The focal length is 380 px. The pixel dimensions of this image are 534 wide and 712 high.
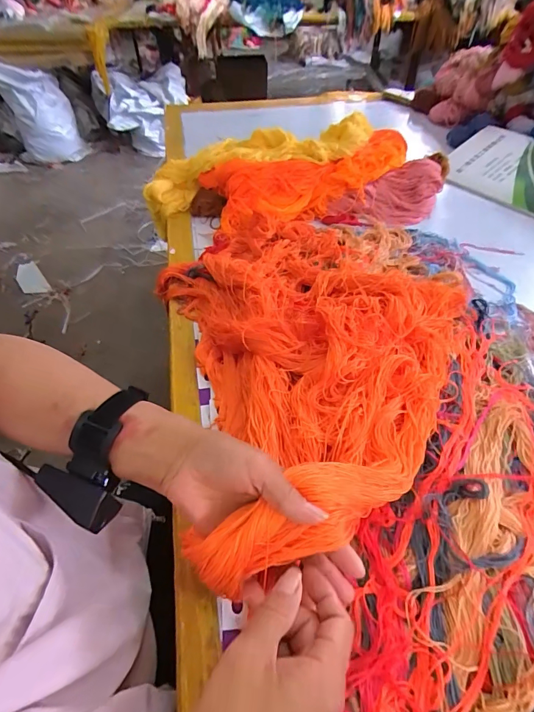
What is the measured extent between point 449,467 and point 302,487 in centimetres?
16.8

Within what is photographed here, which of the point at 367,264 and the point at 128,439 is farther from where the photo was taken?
the point at 367,264

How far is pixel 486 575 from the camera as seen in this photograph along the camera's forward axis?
0.309 meters

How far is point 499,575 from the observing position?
30.9cm

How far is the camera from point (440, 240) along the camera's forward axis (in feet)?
2.174

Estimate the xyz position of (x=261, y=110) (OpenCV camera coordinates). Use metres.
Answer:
(-0.018, -0.776, 1.204)

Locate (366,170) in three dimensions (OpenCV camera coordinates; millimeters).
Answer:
(190, -353, 726)

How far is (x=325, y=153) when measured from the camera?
71.1 cm

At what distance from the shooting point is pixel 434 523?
327 millimetres

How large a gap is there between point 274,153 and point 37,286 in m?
1.497

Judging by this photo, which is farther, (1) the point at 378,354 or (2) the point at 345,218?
(2) the point at 345,218

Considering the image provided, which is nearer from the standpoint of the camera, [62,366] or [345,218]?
[62,366]

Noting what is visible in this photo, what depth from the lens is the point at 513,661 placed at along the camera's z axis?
0.275 meters

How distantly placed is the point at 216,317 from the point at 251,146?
405mm

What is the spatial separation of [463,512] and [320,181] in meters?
0.600

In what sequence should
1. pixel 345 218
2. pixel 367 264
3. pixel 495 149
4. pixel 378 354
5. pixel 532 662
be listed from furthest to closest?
1. pixel 495 149
2. pixel 345 218
3. pixel 367 264
4. pixel 378 354
5. pixel 532 662

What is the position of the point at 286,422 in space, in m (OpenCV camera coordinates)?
(0.020, 0.068, 0.389)

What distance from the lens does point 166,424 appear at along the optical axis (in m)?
0.312

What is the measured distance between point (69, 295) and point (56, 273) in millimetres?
232

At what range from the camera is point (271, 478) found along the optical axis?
0.898ft

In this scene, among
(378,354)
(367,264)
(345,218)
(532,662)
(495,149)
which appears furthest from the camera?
(495,149)

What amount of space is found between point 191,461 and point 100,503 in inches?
3.36

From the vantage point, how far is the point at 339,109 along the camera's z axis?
1279 mm
